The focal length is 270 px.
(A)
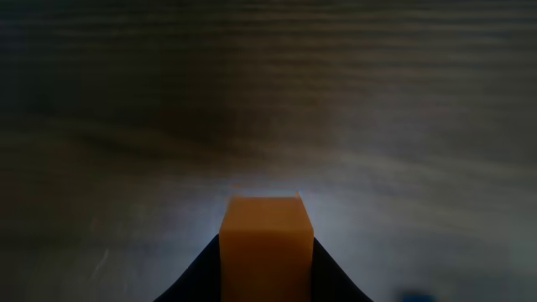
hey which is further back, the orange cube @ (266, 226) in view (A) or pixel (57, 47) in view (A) Pixel (57, 47) in view (A)
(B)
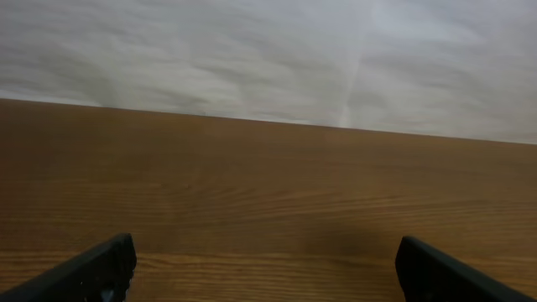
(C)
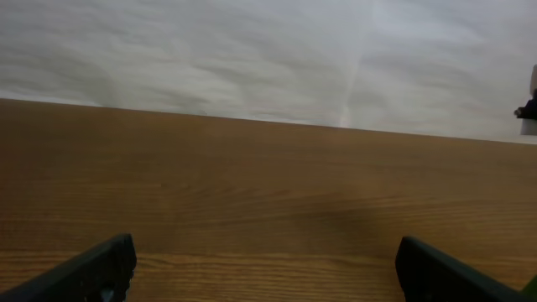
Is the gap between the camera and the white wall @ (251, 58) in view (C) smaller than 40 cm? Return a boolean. False
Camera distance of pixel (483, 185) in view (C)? 51.7 cm
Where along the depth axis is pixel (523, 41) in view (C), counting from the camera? 60.0 cm
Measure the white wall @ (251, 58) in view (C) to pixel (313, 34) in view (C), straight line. 13.7 cm
